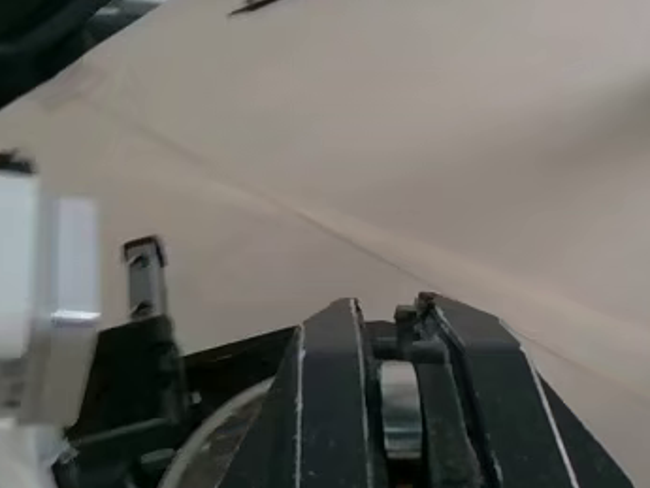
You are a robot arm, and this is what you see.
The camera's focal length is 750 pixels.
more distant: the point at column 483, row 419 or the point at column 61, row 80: The point at column 61, row 80.
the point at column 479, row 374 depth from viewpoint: 7 centimetres.
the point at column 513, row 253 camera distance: 32 centimetres.
